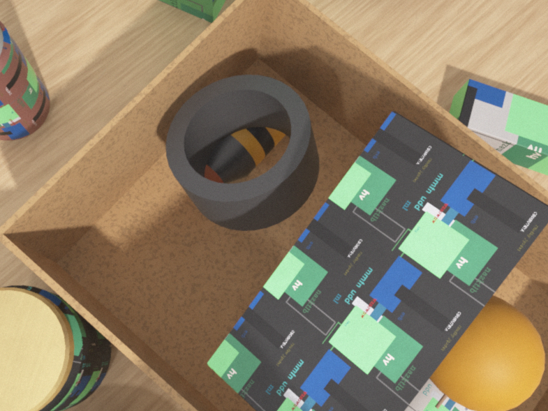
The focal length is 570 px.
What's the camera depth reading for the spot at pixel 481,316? 0.343 m
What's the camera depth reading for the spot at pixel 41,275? 0.344 m
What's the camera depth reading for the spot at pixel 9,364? 0.329 m
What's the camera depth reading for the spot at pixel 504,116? 0.492 m
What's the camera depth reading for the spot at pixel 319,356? 0.304 m
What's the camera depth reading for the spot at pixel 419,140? 0.307 m
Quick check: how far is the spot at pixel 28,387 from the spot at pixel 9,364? 0.017 m
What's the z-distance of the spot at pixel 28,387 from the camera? 0.327 m
